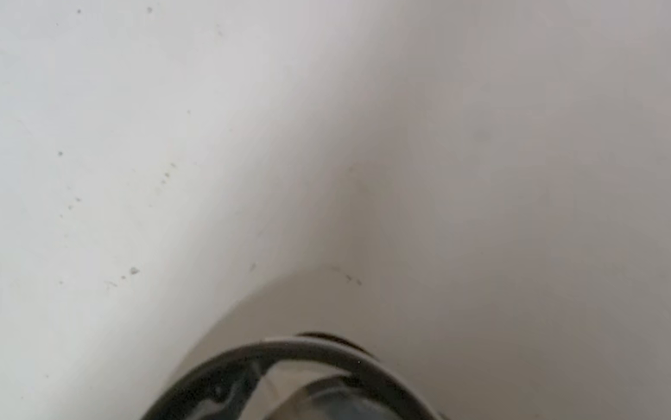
Operator: How far away does point (265, 288) sit from the point where this was shot (mm)?
Robot: Looks like 130mm.
Operator: Can you estimate how far point (647, 71) is from point (265, 288) (mm)?
Robot: Roughly 91mm.
Operator: Report the depth value at point (334, 301). Report lengths in mm.
Robot: About 125mm from the camera.
Operator: Is point (483, 1) less than 83mm away from where the picture was taken? (yes/no)
Robot: no
